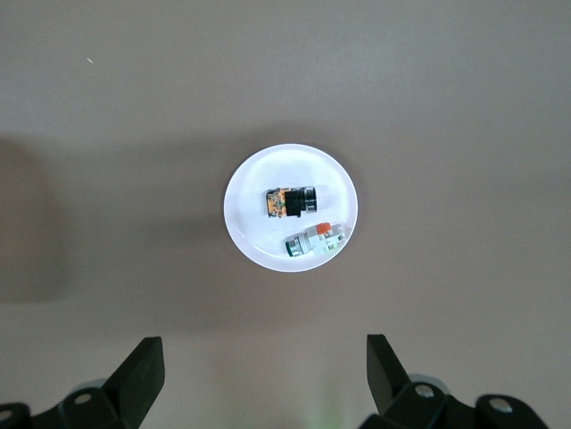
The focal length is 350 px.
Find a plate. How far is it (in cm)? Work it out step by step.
Location: (282, 165)
Edges: (224, 208), (357, 208)
Apparent size = 357 - 224 = 133 px
Physical size ≈ 18.6 cm
Distance = focal length × physical size / apparent size = 350 × 18.6 / 133 = 48.9 cm
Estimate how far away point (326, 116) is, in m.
0.456
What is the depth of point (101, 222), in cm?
49.8
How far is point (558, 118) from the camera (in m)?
0.456
